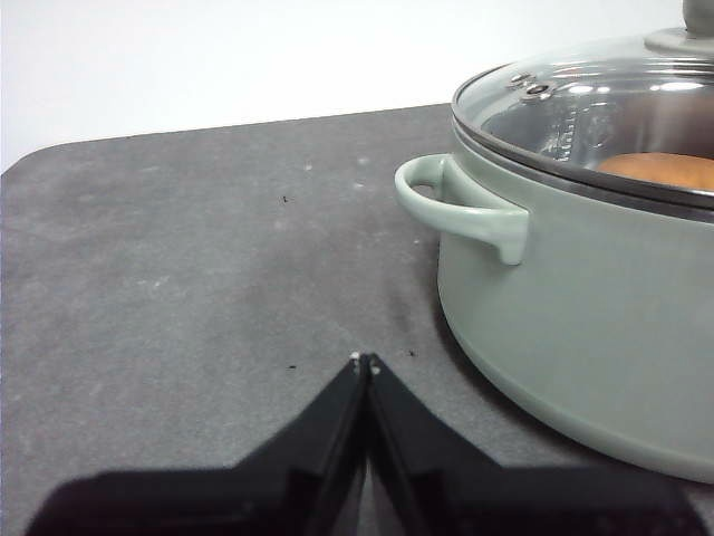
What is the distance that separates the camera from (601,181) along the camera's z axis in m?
0.174

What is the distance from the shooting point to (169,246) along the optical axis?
0.441 metres

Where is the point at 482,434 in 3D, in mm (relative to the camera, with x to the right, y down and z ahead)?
(59, 84, 257)

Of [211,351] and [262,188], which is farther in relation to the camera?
[262,188]

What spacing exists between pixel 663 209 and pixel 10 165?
32.21 inches

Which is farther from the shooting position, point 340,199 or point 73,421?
point 340,199

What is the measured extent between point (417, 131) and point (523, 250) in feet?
1.616

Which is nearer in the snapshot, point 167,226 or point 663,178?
point 663,178

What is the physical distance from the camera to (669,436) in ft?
0.641

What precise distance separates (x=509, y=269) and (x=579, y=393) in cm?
5.9

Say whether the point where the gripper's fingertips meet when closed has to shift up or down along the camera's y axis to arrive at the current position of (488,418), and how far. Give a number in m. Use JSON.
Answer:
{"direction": "down", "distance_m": 0.051}

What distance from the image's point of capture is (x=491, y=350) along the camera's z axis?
24.7 cm

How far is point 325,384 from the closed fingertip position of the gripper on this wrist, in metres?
0.165

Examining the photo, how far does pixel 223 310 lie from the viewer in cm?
35.7

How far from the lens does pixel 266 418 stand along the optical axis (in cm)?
27.4

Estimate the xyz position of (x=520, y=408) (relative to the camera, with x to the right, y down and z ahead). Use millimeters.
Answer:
(82, 74, 270)

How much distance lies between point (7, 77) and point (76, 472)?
62.9 centimetres

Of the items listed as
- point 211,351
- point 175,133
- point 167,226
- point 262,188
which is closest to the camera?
point 211,351

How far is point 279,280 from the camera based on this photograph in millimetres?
385

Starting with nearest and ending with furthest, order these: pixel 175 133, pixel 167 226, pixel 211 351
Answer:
pixel 211 351 < pixel 167 226 < pixel 175 133

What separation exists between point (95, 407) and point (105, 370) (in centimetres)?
3.0

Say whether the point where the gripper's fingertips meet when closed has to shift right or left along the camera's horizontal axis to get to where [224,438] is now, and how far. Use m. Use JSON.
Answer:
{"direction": "left", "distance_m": 0.073}

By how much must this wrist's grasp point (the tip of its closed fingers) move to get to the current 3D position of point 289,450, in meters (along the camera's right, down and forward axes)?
(-0.012, 0.003, -0.049)

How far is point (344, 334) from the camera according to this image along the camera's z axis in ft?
1.078

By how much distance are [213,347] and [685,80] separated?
33.2cm

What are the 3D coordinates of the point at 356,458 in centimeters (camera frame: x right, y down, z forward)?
(-0.2, 4.1, 10.9)

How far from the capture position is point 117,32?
2.149ft
